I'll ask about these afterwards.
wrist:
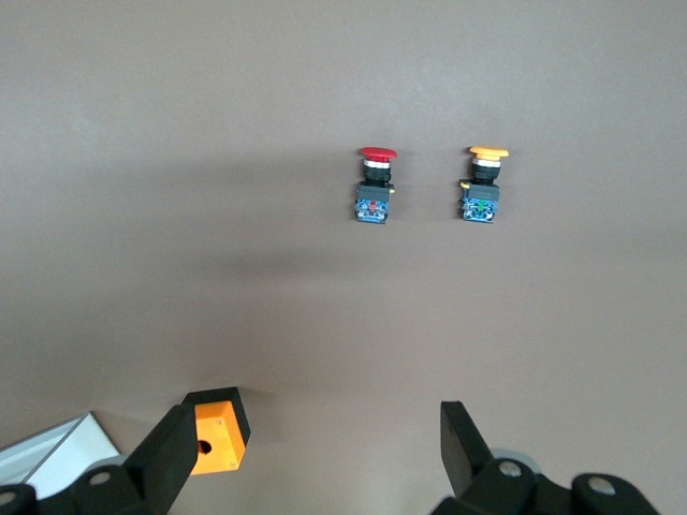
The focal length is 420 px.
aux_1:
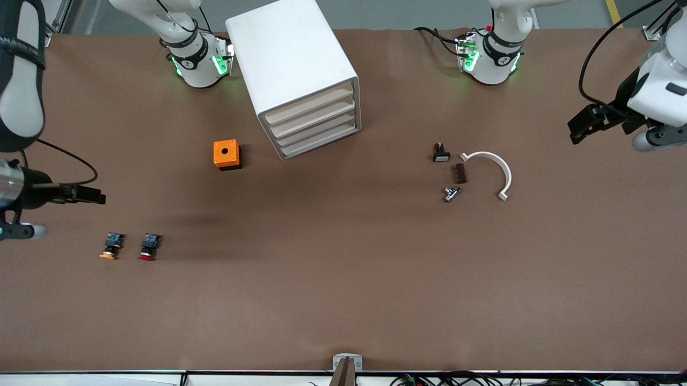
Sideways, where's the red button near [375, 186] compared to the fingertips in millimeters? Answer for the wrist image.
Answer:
44 millimetres to the right
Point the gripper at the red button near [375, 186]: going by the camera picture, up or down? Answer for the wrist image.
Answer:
up
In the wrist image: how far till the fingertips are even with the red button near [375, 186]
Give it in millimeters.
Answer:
288 millimetres
